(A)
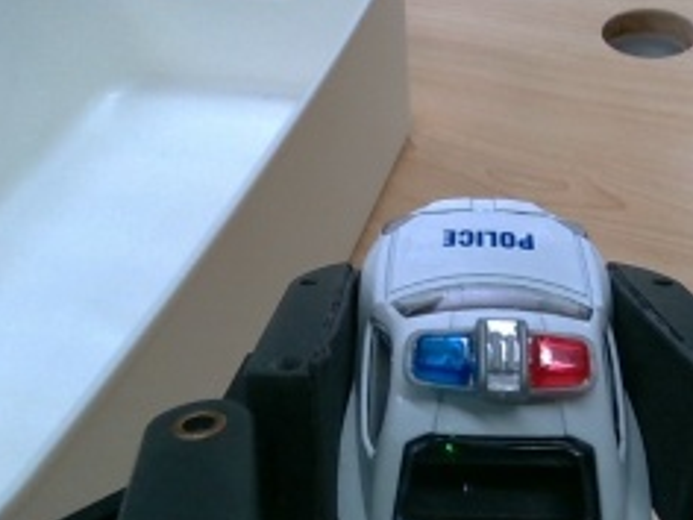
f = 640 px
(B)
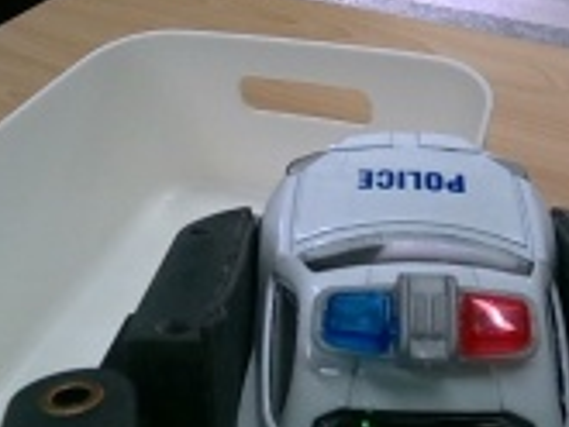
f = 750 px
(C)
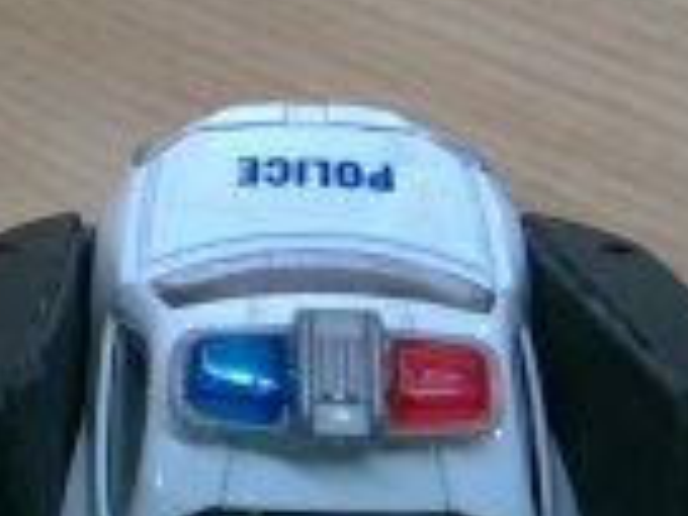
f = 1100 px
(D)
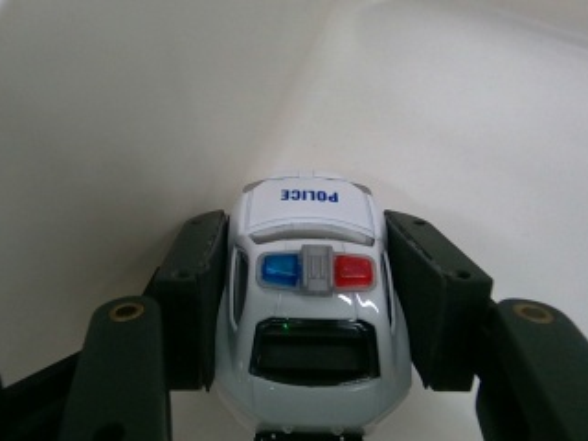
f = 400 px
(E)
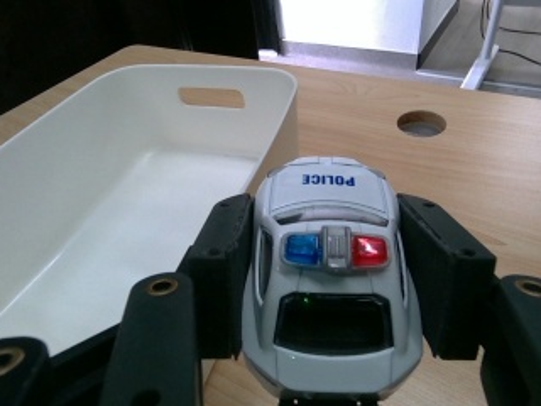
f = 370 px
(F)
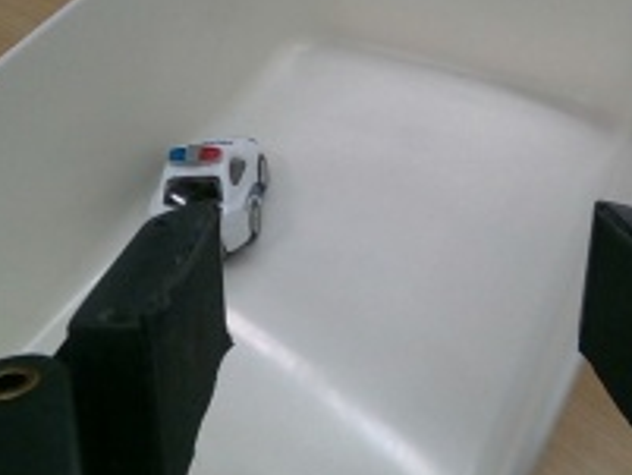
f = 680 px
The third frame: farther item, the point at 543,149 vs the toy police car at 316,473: The point at 543,149
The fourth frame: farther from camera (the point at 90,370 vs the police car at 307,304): The police car at 307,304
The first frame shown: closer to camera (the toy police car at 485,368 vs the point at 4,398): The toy police car at 485,368
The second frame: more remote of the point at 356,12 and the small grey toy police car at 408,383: The point at 356,12
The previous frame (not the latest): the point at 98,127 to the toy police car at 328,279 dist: 33.0 cm
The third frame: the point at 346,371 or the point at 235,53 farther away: The point at 235,53
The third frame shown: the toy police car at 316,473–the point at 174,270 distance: 1.9 cm
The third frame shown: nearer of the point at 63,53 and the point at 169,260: The point at 169,260
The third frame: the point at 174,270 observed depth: 8.6 cm
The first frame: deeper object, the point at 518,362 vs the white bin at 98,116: The white bin at 98,116
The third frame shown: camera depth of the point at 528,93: 13.2 cm
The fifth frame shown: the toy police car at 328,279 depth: 8.1 cm
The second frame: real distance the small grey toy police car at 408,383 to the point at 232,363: 1.9 cm
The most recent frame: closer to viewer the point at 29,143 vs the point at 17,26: The point at 29,143
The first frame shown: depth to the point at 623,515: 7.3 cm
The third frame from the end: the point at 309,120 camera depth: 13.6 cm
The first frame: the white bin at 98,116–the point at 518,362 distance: 33.1 cm
